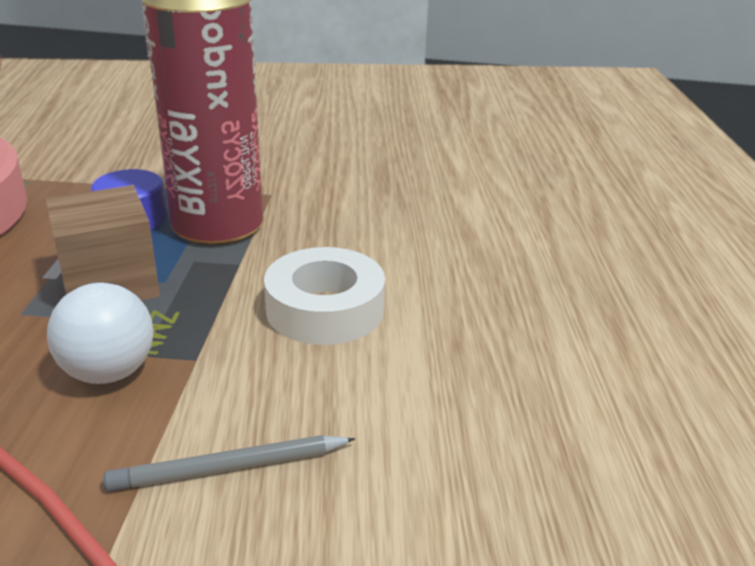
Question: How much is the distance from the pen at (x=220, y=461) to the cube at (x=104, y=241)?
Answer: 13.5 cm

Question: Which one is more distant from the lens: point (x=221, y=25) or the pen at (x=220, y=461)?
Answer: point (x=221, y=25)

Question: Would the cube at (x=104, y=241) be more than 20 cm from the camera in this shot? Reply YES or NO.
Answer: YES

